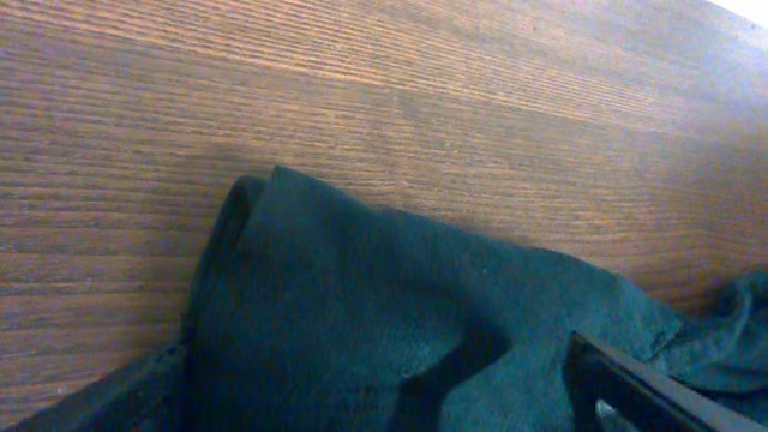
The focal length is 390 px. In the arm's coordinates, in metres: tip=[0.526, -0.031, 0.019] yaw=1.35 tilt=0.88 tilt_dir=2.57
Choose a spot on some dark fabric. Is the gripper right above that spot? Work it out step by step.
Dark fabric: at (379, 322)
Where the gripper would land: (357, 355)
Error right in the picture ≈ 0.006 m
Error up in the picture ≈ 0.009 m
Picture right, in the arm's axes = (cos(yaw), sin(yaw)) = (cos(1.35), sin(1.35)) = (0.219, 0.976)
Picture up, in the arm's axes = (-sin(yaw), cos(yaw)) = (-0.976, 0.219)
Move = error right · picture right + error up · picture up = 0.006 · (0.219, 0.976) + 0.009 · (-0.976, 0.219) = (-0.007, 0.008) m
Target = tip + move = (0.526, -0.031) + (-0.007, 0.008) = (0.519, -0.023) m
Length of the move = √((-0.007)² + 0.008²) = 0.011 m
Lined up (within 0.02 m)? 0.011 < 0.02, so yes
